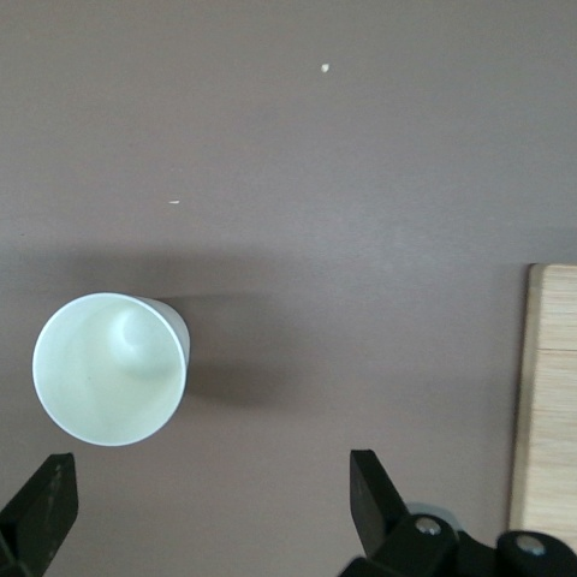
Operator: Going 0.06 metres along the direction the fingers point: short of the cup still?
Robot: yep
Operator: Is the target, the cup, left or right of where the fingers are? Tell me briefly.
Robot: I'm going with left.
